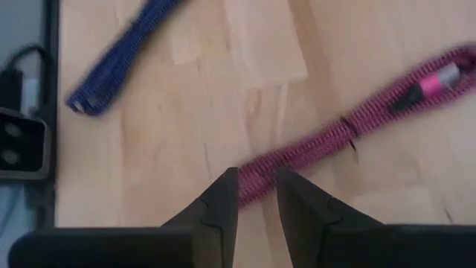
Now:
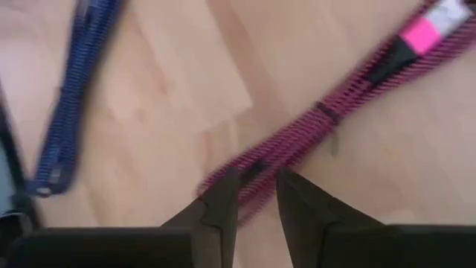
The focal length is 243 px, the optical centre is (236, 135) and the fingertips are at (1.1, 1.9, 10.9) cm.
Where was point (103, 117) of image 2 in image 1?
[160, 59]
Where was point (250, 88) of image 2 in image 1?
[308, 63]
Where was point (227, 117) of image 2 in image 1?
[282, 81]
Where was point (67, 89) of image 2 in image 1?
[138, 24]
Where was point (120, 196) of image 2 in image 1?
[157, 131]
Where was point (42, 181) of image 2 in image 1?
[81, 97]
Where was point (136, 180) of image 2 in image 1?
[178, 119]
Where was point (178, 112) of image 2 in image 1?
[237, 66]
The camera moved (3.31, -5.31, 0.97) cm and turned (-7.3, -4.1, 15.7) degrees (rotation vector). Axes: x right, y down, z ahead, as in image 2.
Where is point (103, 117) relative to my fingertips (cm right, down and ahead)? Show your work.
In image 1: (160, 59)
Lens distortion: small
Corrected for the turn = (160, 59) rotated by (7.3, 4.1, -15.7) degrees = (153, 48)
Shift in y = 48 - 117 = -69 px
Pixels from centre = 48 - 135 = -87 px
Depth = (focal length · move down - pixels from centre · move ahead) / shift = (243 · (-5.31) - (-87) · 0.97) / (-69) = (-1290.33 - (-84.39)) / (-69) = -1205.94 / (-69) = 17.5 cm
Right of the camera = (x - centre x) · depth / focal length = (103 - 236) · 17.5 / 243 = -9.6 cm
Down from the camera = (y - centre y) · depth / focal length = (117 - 135) · 17.5 / 243 = -1.3 cm
Offset = (right, down, depth) - fingertips = (-9.6, -1.3, 17.5) - (1.1, 1.9, 10.9) = (-10.7, -3.2, 6.6) cm
Would closing now pinch that exact spot? no
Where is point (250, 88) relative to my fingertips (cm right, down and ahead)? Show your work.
In image 1: (308, 63)
Lens distortion: small
Corrected for the turn = (308, 63) rotated by (7.3, 4.1, -15.7) degrees = (303, 5)
Shift in y = 5 - 88 = -83 px
Pixels from centre = 5 - 135 = -130 px
Depth = (focal length · move down - pixels from centre · move ahead) / shift = (243 · (-5.31) - (-130) · 0.97) / (-83) = (-1290.33 - (-126.1)) / (-83) = -1164.23 / (-83) = 14.0 cm
Right of the camera = (x - centre x) · depth / focal length = (250 - 236) · 14.0 / 243 = 0.8 cm
Down from the camera = (y - centre y) · depth / focal length = (88 - 135) · 14.0 / 243 = -2.7 cm
Offset = (right, down, depth) - fingertips = (0.8, -2.7, 14.0) - (1.1, 1.9, 10.9) = (-0.3, -4.6, 3.1) cm
Would closing now pinch that exact spot? no
